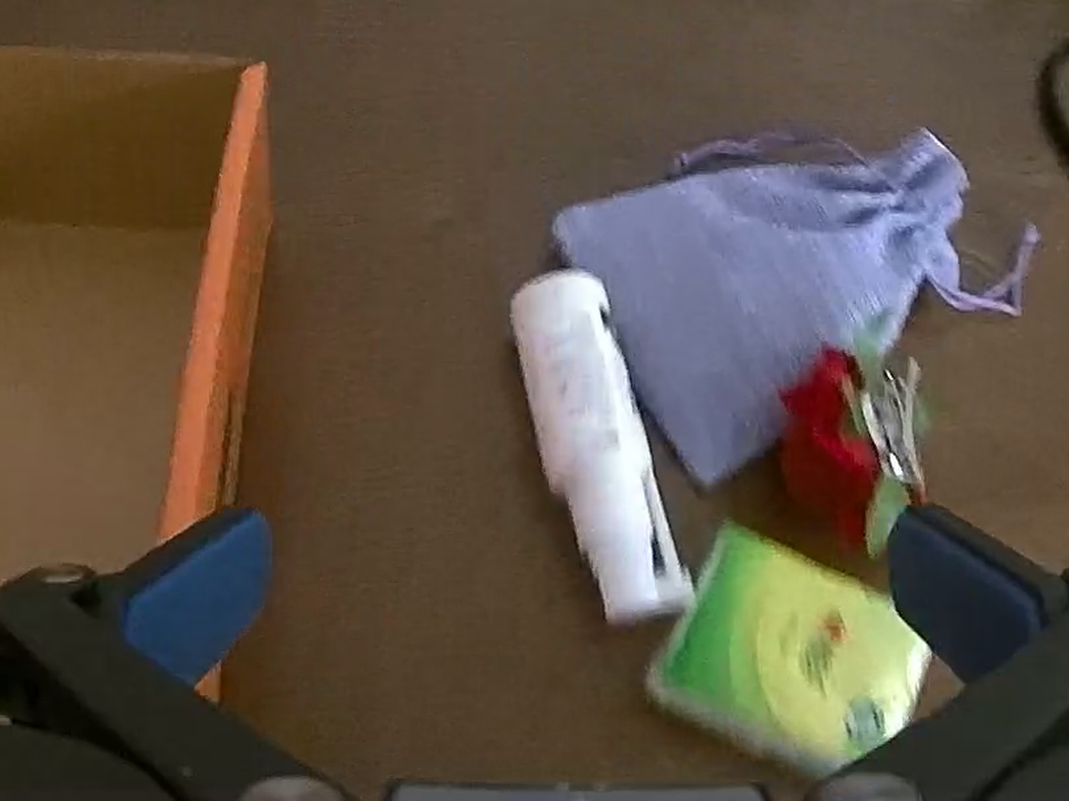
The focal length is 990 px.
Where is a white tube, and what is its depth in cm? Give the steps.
Pixel: (592, 442)
Edges: (542, 275), (644, 621)
Size in the image = sqrt((644 - 542)^2 + (621 - 275)^2) = 361 px
True size ≈ 10.1 cm
Distance from the camera = focal length * true size / size in the image = 990 * 10.1 / 361 = 27.7 cm
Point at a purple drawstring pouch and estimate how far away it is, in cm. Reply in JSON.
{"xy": [752, 255], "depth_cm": 30.0}
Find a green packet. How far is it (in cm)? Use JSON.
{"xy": [791, 653], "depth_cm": 23.8}
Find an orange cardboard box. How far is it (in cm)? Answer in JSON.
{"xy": [222, 309], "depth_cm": 21.2}
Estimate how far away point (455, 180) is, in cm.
33.4
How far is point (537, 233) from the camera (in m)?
0.33
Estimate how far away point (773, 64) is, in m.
0.40
